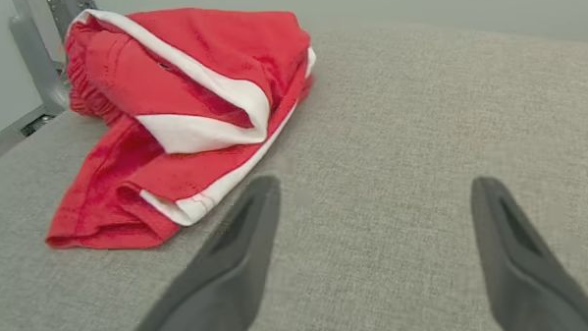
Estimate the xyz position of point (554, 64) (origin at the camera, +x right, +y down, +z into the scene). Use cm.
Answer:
(20.8, -8.2, 35.8)

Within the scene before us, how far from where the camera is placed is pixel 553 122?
11.18 inches

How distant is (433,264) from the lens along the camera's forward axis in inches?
8.32

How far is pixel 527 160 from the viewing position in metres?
0.258

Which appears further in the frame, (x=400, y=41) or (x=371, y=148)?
(x=400, y=41)

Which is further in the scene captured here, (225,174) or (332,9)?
(332,9)

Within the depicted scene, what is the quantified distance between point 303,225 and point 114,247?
91mm

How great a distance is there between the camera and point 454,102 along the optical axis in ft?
1.026

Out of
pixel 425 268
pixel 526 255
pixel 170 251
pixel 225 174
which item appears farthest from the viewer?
pixel 225 174

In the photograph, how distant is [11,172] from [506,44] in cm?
38.3

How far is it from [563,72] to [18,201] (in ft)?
1.232

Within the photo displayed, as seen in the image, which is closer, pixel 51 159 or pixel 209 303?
pixel 209 303

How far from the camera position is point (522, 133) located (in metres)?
0.278

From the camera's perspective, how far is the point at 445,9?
28.67 inches

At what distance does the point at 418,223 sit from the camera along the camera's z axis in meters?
0.230

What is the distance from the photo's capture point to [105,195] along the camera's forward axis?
26.8cm

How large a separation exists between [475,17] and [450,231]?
59.8 cm

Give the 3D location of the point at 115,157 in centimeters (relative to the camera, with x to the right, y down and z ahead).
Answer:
(-9.6, -0.5, 27.8)

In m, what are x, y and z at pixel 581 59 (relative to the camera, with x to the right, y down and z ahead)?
(0.236, -0.088, 0.364)

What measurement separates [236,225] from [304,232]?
0.145 metres

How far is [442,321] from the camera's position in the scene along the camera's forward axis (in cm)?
19.0

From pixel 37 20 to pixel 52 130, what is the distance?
70.2cm

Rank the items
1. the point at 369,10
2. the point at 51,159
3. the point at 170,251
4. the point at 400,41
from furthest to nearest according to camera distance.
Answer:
1. the point at 369,10
2. the point at 400,41
3. the point at 51,159
4. the point at 170,251
